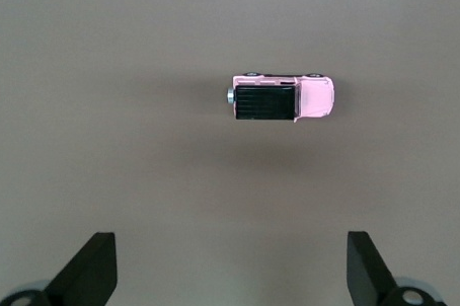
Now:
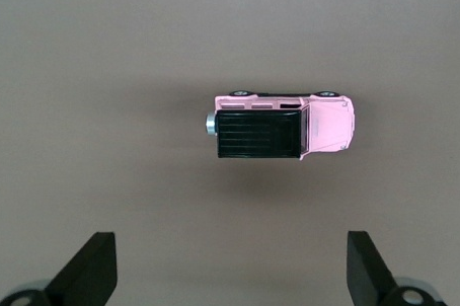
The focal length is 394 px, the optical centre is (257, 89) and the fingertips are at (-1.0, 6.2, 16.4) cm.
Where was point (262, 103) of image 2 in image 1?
[267, 81]
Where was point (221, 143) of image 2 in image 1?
[238, 108]
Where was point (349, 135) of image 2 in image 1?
[329, 105]
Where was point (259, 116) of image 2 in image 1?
[266, 89]
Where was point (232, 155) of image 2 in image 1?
[246, 117]
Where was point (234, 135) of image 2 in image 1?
[248, 103]
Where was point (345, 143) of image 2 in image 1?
[326, 111]
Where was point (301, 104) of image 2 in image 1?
[295, 82]
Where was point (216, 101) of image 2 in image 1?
[234, 80]
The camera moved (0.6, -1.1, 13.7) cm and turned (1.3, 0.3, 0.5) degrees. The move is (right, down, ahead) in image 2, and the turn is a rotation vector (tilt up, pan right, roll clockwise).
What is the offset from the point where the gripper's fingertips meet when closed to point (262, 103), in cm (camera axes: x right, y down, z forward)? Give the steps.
Same point in image 1: (267, 81)
Lens distortion: small
Corrected for the turn = (267, 81) rotated by (-1.3, -0.3, -0.5) degrees = (265, 90)
Disparity in y = 90 - 103 = -13 px
Pixels from centre = 90 - 89 = 1 px
Depth = (focal length * move down - pixels from centre * move ahead) / disparity = (394 * (-1.1) - 1 * 13.7) / (-13) = (-433.4 - 13.7) / (-13) = -447.1 / (-13) = 34.4 cm
Right of the camera = (x - centre x) * depth / focal length = (262 - 257) * 34.4 / 394 = 0.4 cm
Down from the camera = (y - centre y) * depth / focal length = (103 - 89) * 34.4 / 394 = 1.2 cm
From the fingertips = (right, down, depth) - fingertips = (0.4, 1.2, 34.4) - (-1.0, 6.2, 16.4) = (1.4, -5.0, 18.0) cm
Is that point where the fingertips would close? no
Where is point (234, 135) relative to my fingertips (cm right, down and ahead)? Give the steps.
Same point in image 1: (248, 103)
Lens distortion: small
Corrected for the turn = (248, 103) rotated by (-1.3, -0.3, -0.5) degrees = (246, 112)
Disparity in y = 112 - 135 = -23 px
Pixels from centre = 112 - 89 = 23 px
Depth = (focal length * move down - pixels from centre * move ahead) / disparity = (394 * (-1.1) - 23 * 13.7) / (-23) = (-433.4 - 315.1) / (-23) = -748.5 / (-23) = 32.5 cm
Right of the camera = (x - centre x) * depth / focal length = (234 - 257) * 32.5 / 394 = -1.9 cm
Down from the camera = (y - centre y) * depth / focal length = (135 - 89) * 32.5 / 394 = 3.8 cm
From the fingertips = (right, down, depth) - fingertips = (-1.9, 3.8, 32.5) - (-1.0, 6.2, 16.4) = (-0.9, -2.4, 16.1) cm
Is that point where the fingertips would close? no
